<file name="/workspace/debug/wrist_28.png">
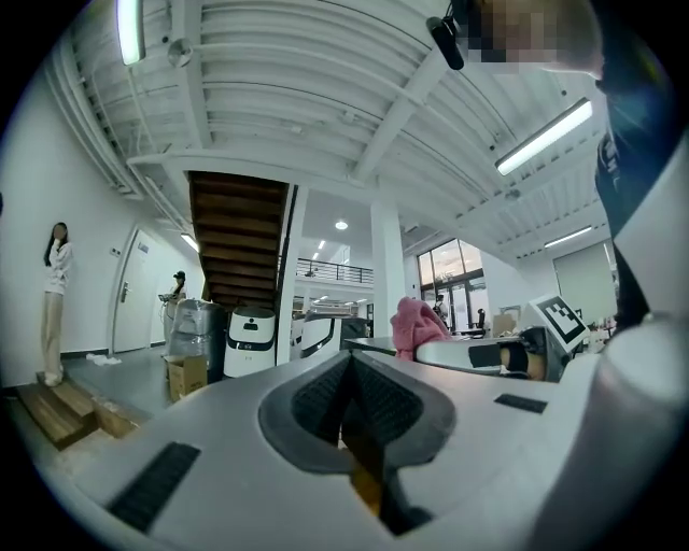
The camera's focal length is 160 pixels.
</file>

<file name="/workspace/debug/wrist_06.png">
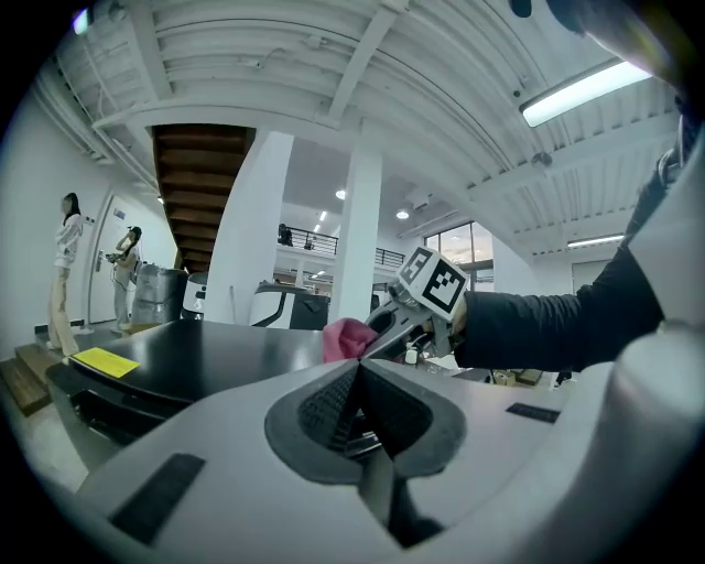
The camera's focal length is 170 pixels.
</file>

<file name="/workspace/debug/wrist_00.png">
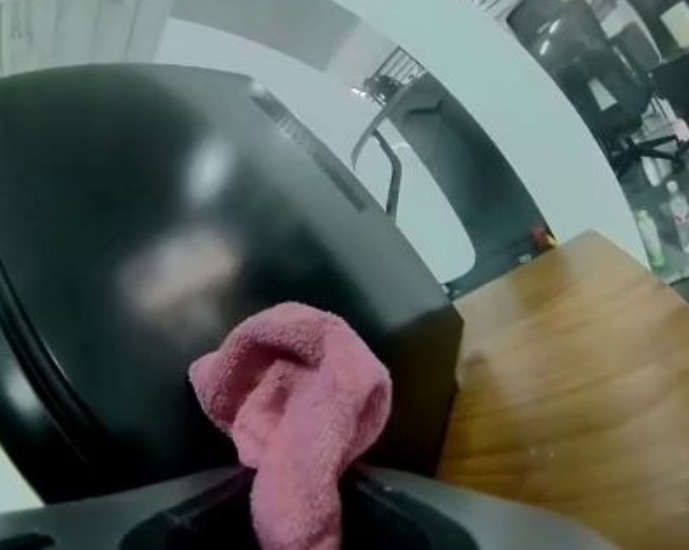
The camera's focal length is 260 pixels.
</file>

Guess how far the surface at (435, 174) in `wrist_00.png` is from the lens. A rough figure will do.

About 4 feet.

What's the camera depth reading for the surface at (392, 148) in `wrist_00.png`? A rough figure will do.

Close to 4 feet.

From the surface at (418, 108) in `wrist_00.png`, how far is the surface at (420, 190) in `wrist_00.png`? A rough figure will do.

Roughly 1 foot.

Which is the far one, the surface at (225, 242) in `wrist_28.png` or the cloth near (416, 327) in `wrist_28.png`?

The surface at (225, 242) in `wrist_28.png`, by depth.

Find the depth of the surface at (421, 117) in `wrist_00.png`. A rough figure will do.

Depth: 3 feet.

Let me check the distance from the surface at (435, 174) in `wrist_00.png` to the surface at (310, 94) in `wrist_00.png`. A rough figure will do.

I get 6 feet.

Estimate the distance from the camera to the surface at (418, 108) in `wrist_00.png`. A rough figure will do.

The depth is 3 feet.

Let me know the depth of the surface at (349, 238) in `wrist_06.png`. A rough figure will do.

That's 4 feet.

